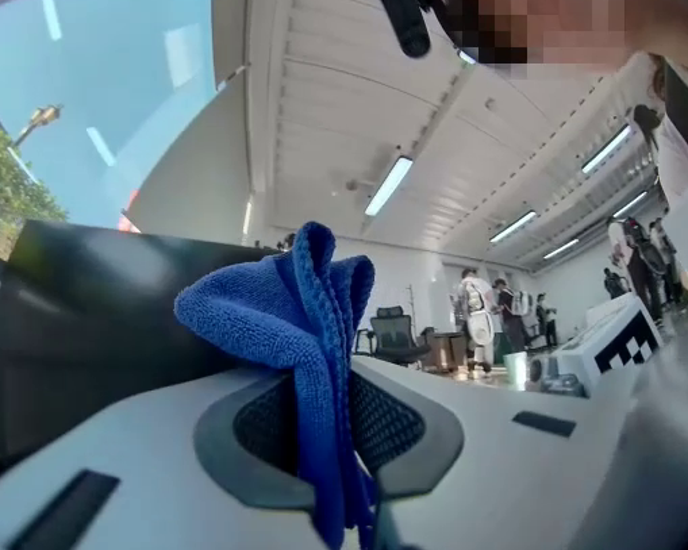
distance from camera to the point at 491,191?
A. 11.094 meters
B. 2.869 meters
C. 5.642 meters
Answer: B
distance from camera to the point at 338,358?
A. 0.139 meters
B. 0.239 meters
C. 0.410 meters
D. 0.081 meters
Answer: D
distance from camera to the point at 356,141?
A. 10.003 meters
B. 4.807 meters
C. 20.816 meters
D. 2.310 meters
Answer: D
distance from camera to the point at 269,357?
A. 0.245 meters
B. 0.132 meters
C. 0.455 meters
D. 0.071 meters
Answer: D
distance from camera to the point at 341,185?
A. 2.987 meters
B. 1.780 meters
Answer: A
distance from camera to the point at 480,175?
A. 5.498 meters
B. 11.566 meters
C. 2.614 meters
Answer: C
